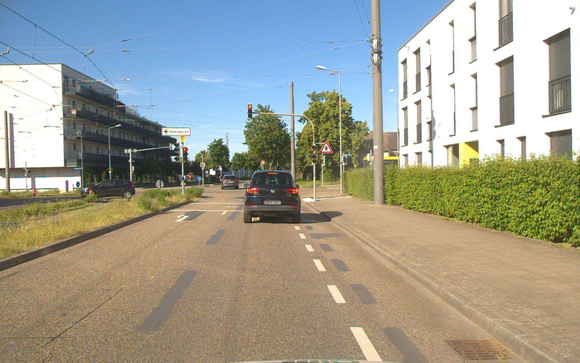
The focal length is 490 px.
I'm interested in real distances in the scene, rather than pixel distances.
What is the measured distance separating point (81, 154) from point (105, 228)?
64063 mm

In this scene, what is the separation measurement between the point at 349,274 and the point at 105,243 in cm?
595

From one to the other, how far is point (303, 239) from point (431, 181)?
6.22 metres

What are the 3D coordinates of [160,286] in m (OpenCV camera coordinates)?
(-1.84, 1.41, 6.70)

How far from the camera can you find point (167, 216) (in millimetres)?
18005

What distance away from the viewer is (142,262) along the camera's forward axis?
8.51 metres

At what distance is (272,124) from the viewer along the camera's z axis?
3057 inches

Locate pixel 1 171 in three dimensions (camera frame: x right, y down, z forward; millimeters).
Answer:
(-33912, -843, 56446)

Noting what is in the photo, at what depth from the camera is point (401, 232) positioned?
12.0 m

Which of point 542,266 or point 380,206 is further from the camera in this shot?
point 380,206

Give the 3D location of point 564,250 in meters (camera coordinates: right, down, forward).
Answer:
(4.64, 1.18, 8.41)

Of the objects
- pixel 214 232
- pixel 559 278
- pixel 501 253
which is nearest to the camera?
pixel 559 278

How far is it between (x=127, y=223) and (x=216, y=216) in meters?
3.80

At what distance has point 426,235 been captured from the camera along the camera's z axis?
36.6 feet

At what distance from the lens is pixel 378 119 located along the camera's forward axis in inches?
871

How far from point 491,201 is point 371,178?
13363 mm

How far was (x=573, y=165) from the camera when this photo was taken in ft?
29.0

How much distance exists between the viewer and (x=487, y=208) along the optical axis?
12.0 meters

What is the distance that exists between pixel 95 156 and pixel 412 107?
5631 centimetres

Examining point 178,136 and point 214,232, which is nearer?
point 214,232

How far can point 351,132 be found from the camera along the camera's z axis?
206 feet

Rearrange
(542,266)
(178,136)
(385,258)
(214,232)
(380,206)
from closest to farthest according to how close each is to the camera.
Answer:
(542,266) → (385,258) → (214,232) → (380,206) → (178,136)

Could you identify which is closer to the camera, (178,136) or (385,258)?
(385,258)
